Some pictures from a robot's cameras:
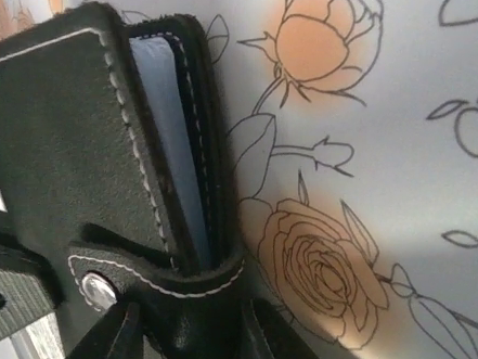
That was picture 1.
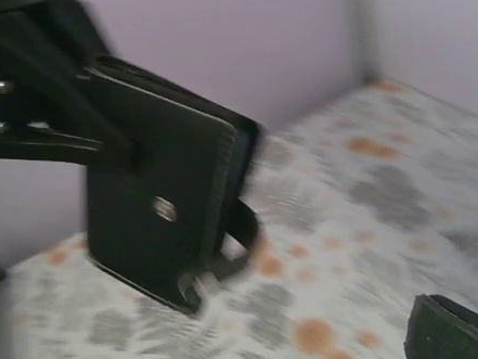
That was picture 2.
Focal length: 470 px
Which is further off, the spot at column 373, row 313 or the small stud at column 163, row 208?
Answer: The spot at column 373, row 313
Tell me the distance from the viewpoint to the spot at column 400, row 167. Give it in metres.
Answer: Approx. 0.657m
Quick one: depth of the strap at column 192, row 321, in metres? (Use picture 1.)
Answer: Approx. 0.080m
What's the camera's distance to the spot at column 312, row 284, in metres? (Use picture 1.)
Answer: Approx. 0.084m
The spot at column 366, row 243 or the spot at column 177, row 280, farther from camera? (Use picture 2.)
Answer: The spot at column 366, row 243
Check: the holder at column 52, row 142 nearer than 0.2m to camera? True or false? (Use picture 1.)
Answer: True
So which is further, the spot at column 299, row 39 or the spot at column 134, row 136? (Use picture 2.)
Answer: The spot at column 299, row 39
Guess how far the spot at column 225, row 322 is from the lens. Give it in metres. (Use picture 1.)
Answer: Approx. 0.083m
